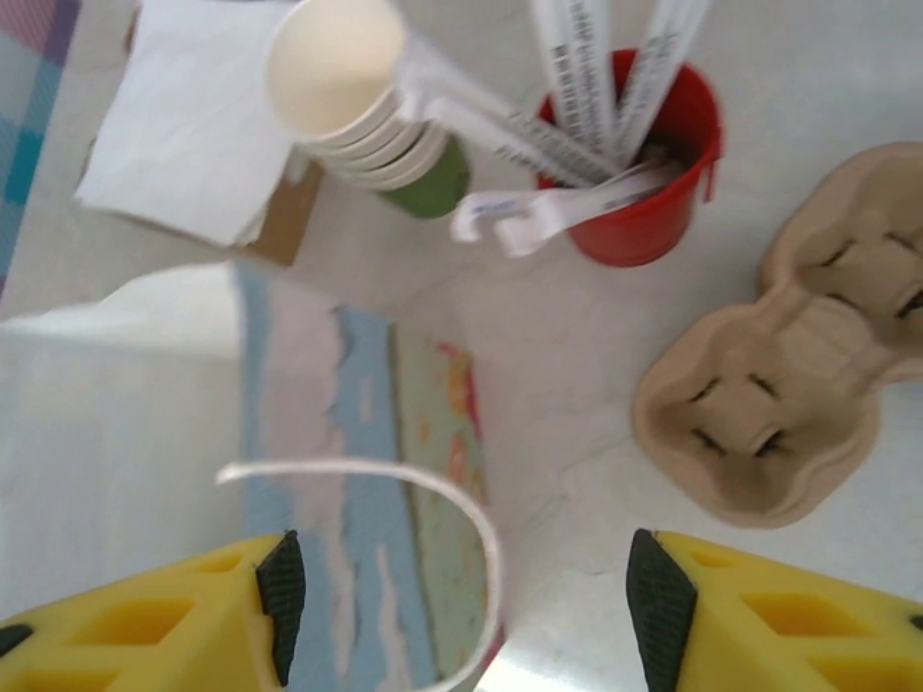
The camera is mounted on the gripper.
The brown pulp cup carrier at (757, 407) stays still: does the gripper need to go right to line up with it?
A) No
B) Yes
B
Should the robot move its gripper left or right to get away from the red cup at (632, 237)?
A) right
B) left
B
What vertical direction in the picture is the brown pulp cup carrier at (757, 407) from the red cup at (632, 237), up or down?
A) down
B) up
A
